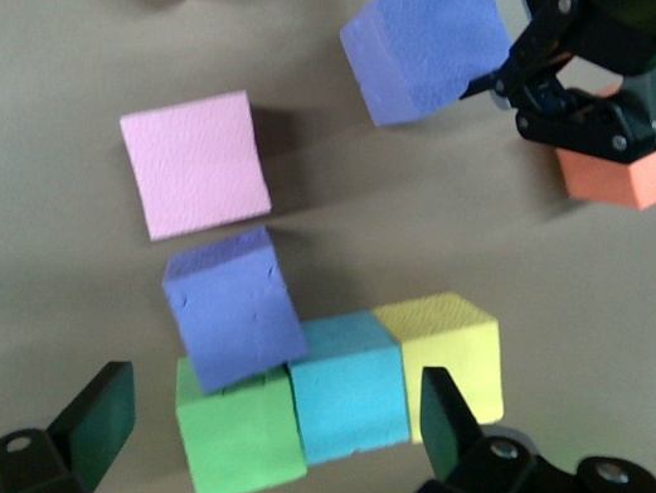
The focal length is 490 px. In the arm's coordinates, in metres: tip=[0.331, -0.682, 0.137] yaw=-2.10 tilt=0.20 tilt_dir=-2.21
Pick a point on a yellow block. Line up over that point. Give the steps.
Yellow block: pixel (440, 329)
Spot straight below the gripper: (254, 310)
Error right in the picture: about 0.105 m
Error up in the picture: about -0.022 m
Picture right, in the arm's axes = (cos(yaw), sin(yaw)) = (cos(-2.10), sin(-2.10)) = (-0.505, -0.863)
Picture up, in the arm's axes = (-sin(yaw), cos(yaw)) = (0.863, -0.505)
Move = error right * picture right + error up * picture up = 0.105 * (-0.505, -0.863) + (-0.022) * (0.863, -0.505) = (-0.072, -0.080) m
Target = tip + move = (0.331, -0.682) + (-0.072, -0.080) = (0.259, -0.762) m
Distance to move = sqrt((-0.072)^2 + (-0.080)^2) = 0.108 m
Lined up already (within 0.02 m)? 0.108 >= 0.02, so no
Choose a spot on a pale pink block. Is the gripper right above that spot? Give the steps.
Pale pink block: pixel (192, 150)
Spot straight below the gripper: (254, 310)
Error right in the picture: about -0.028 m
Error up in the picture: about 0.082 m
Picture right, in the arm's axes = (cos(yaw), sin(yaw)) = (cos(-2.10), sin(-2.10)) = (-0.505, -0.863)
Picture up, in the arm's axes = (-sin(yaw), cos(yaw)) = (0.863, -0.505)
Move = error right * picture right + error up * picture up = -0.028 * (-0.505, -0.863) + 0.082 * (0.863, -0.505) = (0.085, -0.017) m
Target = tip + move = (0.331, -0.682) + (0.085, -0.017) = (0.416, -0.699) m
Distance to move = sqrt(0.085^2 + (-0.017)^2) = 0.087 m
Lined up (within 0.02 m)? 0.087 >= 0.02, so no
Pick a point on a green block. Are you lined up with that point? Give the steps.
Green block: pixel (238, 430)
Spot straight below the gripper: (254, 310)
Error right in the picture: about -0.011 m
Error up in the picture: about -0.064 m
Picture right, in the arm's axes = (cos(yaw), sin(yaw)) = (cos(-2.10), sin(-2.10)) = (-0.505, -0.863)
Picture up, in the arm's axes = (-sin(yaw), cos(yaw)) = (0.863, -0.505)
Move = error right * picture right + error up * picture up = -0.011 * (-0.505, -0.863) + (-0.064) * (0.863, -0.505) = (-0.050, 0.042) m
Target = tip + move = (0.331, -0.682) + (-0.050, 0.042) = (0.281, -0.640) m
Distance to move = sqrt((-0.050)^2 + 0.042^2) = 0.065 m
Lined up (within 0.02 m)? 0.065 >= 0.02, so no
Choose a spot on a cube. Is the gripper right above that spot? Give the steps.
Cube: pixel (348, 380)
Spot straight below the gripper: (254, 310)
Error right in the picture: about 0.049 m
Error up in the picture: about -0.043 m
Picture right, in the arm's axes = (cos(yaw), sin(yaw)) = (cos(-2.10), sin(-2.10)) = (-0.505, -0.863)
Picture up, in the arm's axes = (-sin(yaw), cos(yaw)) = (0.863, -0.505)
Move = error right * picture right + error up * picture up = 0.049 * (-0.505, -0.863) + (-0.043) * (0.863, -0.505) = (-0.062, -0.021) m
Target = tip + move = (0.331, -0.682) + (-0.062, -0.021) = (0.269, -0.703) m
Distance to move = sqrt((-0.062)^2 + (-0.021)^2) = 0.065 m
Lined up (within 0.02 m)? 0.065 >= 0.02, so no
